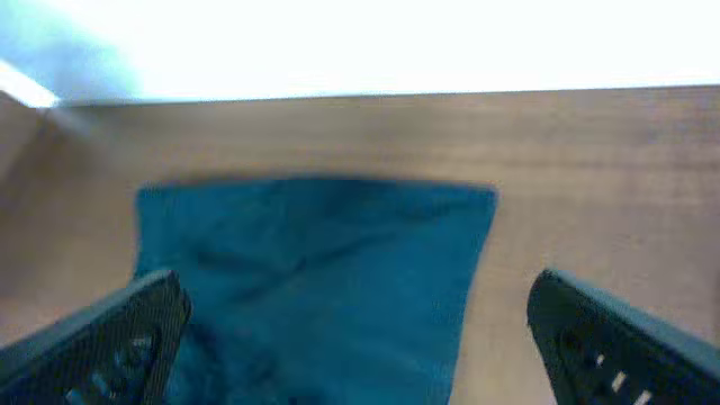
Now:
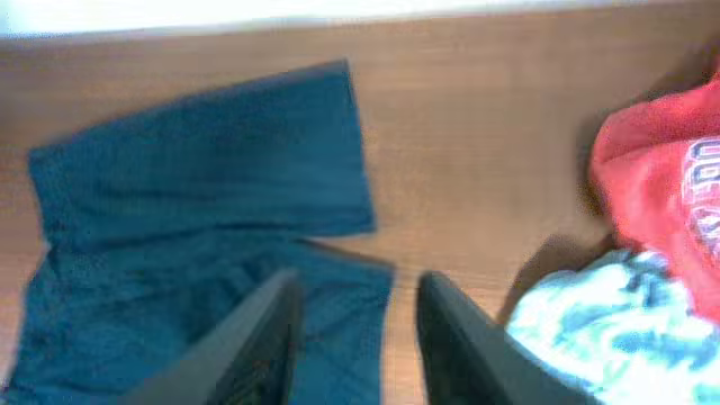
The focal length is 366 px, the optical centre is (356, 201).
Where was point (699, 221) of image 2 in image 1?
out of view
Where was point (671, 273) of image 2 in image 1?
out of view
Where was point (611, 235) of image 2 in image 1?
out of view
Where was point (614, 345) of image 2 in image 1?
out of view
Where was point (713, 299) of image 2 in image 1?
out of view
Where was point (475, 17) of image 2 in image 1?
[573, 104]
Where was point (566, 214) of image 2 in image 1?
out of view
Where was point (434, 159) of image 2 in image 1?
[509, 287]
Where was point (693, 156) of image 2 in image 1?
out of view
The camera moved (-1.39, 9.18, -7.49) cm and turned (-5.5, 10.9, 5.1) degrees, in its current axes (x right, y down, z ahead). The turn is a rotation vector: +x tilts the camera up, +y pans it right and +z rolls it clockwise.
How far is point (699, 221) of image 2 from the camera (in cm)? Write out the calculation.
In image 1: out of view, so can't triangulate
Estimated depth ≈ 30.4 cm
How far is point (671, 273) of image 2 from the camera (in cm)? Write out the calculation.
In image 1: out of view, so can't triangulate
Estimated depth ≈ 32.9 cm
